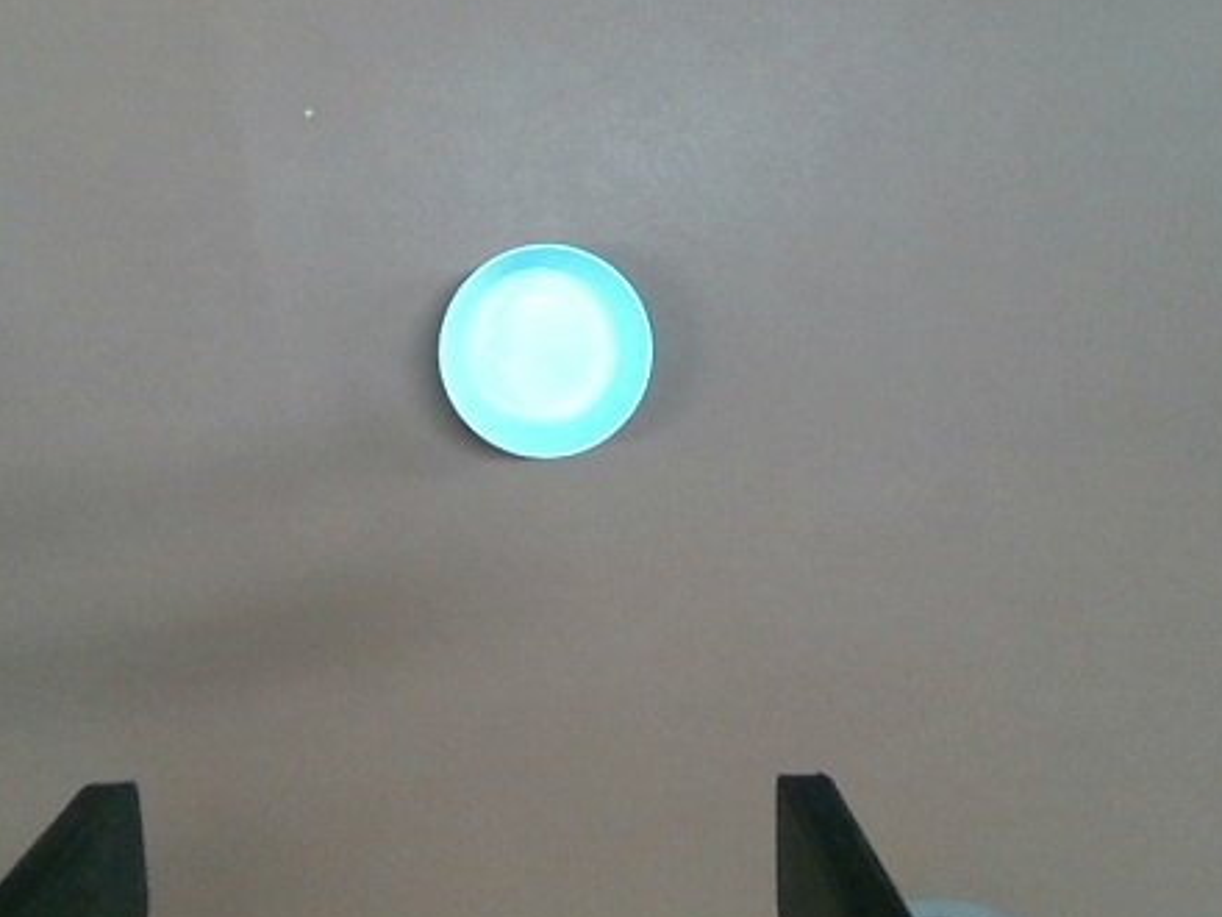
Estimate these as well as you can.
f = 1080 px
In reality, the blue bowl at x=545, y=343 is 12.1 cm wide.
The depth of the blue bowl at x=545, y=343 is 63.5 cm.
